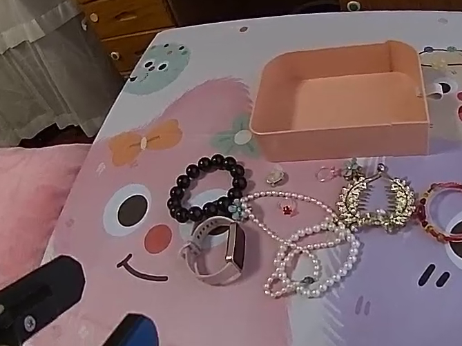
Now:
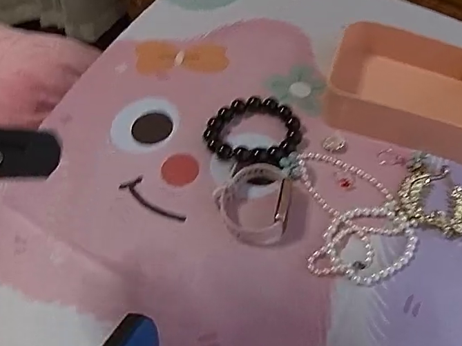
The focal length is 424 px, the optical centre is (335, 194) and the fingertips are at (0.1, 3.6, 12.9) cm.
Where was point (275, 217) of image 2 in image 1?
[226, 259]
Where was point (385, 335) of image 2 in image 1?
[341, 337]
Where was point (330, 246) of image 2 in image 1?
[280, 271]
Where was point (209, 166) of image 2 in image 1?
[178, 228]
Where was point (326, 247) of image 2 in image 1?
[277, 272]
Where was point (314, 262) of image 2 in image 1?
[270, 287]
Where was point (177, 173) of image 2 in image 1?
[156, 241]
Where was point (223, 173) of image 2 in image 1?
[188, 232]
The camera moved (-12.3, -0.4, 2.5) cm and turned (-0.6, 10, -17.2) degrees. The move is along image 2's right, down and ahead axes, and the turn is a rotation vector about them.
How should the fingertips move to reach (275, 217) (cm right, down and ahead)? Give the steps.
Match in image 1: (226, 259)
Lens distortion: small
With the camera's turn undone = (226, 259) rotated by (0.6, -10, 17.2) degrees = (129, 210)
Parallax in x = 129 - 275 = -146 px
Pixels from centre = 129 - 335 = -206 px
Depth = (focal length × move right - pixels from centre × move ahead) / parallax = (424 × (-12.3) - (-206) × 2.5) / (-146) = (-5215.2 - (-515)) / (-146) = -4700.2 / (-146) = 32.2 cm
Right of the camera = (x - centre x) × depth / focal length = (275 - 335) × 32.2 / 424 = -4.6 cm
Down from the camera = (y - centre y) × depth / focal length = (217 - 194) × 32.2 / 424 = 1.7 cm
Offset = (right, down, depth) - fingertips = (-4.6, 1.7, 32.2) - (0.1, 3.6, 12.9) = (-4.7, -1.9, 19.3) cm
Would the fingertips close on that exact spot? no
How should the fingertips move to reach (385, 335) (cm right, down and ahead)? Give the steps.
Match in image 1: (341, 337)
Lens distortion: small
With the camera's turn undone = (341, 337) rotated by (0.6, -10, 17.2) degrees = (225, 319)
Parallax in x = 225 - 385 = -160 px
Pixels from centre = 225 - 335 = -110 px
Depth = (focal length × move right - pixels from centre × move ahead) / parallax = (424 × (-12.3) - (-110) × 2.5) / (-160) = (-5215.2 - (-275)) / (-160) = -4940.2 / (-160) = 30.9 cm
Right of the camera ≈ 3.8 cm
Down from the camera ≈ 10.7 cm
Offset = (right, down, depth) - fingertips = (3.8, 10.7, 30.9) - (0.1, 3.6, 12.9) = (3.7, 7.1, 18.0) cm
Would the fingertips close on that exact spot? no
